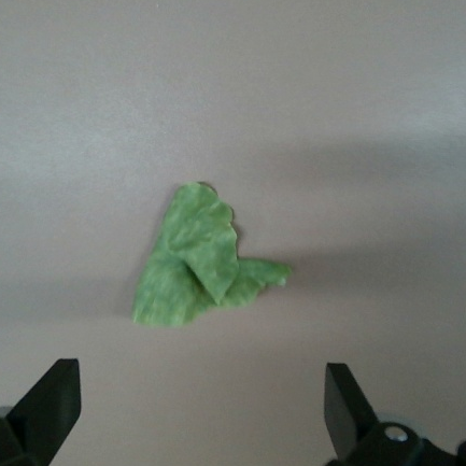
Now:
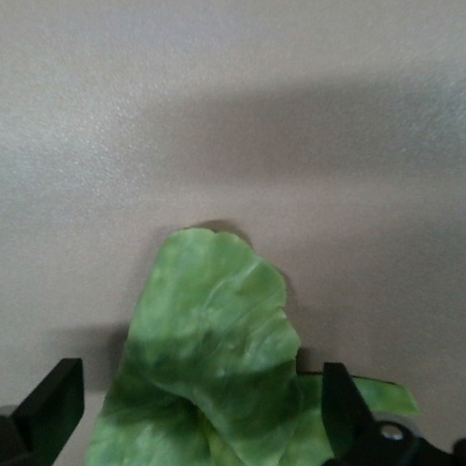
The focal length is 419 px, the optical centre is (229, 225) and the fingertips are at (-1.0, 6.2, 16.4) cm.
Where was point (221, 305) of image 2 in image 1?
[201, 219]
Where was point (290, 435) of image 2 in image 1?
[231, 282]
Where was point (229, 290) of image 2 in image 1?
[206, 212]
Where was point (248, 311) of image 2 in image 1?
[213, 222]
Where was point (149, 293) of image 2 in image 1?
[169, 211]
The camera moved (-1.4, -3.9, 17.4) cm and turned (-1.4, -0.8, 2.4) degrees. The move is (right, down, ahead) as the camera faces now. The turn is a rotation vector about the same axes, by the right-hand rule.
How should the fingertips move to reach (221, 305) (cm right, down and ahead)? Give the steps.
Same point in image 1: (201, 219)
Lens distortion: small
Without the rotation = (201, 219) rotated by (1.4, 0.8, -2.4) degrees = (206, 210)
Parallax in y = 210 − 305 = -95 px
Pixels from centre = 210 − 225 = -15 px
Depth = (focal length × move down − pixels from centre × move ahead) ÷ parallax = (419 × (-3.9) − (-15) × 17.4) ÷ (-95) = (-1634.1 − (-261)) ÷ (-95) = -1373.1 ÷ (-95) = 14.5 cm
Right of the camera = (x − centre x) × depth ÷ focal length = (221 − 229) × 14.5 ÷ 419 = -0.3 cm
Down from the camera = (y − centre y) × depth ÷ focal length = (305 − 225) × 14.5 ÷ 419 = 2.8 cm
From the fingertips = (right, down, depth) − fingertips = (-0.3, 2.8, 14.5) − (-1.0, 6.2, 16.4) = (0.7, -3.4, -1.9) cm
Between the fingers? no
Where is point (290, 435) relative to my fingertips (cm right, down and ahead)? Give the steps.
Same point in image 1: (231, 282)
Lens distortion: small
Without the rotation = (231, 282) rotated by (1.4, 0.8, -2.4) degrees = (239, 271)
Parallax in y = 271 − 435 = -164 px
Pixels from centre = 271 − 225 = 46 px
Depth = (focal length × move down − pixels from centre × move ahead) ÷ parallax = (419 × (-3.9) − 46 × 17.4) ÷ (-164) = (-1634.1 − 800.4) ÷ (-164) = -2434.5 ÷ (-164) = 14.8 cm
Right of the camera = (x − centre x) × depth ÷ focal length = (290 − 229) × 14.8 ÷ 419 = 2.2 cm
Down from the camera = (y − centre y) × depth ÷ focal length = (435 − 225) × 14.8 ÷ 419 = 7.4 cm
From the fingertips = (right, down, depth) − fingertips = (2.2, 7.4, 14.8) − (-1.0, 6.2, 16.4) = (3.2, 1.2, -1.6) cm
Between the fingers? maybe
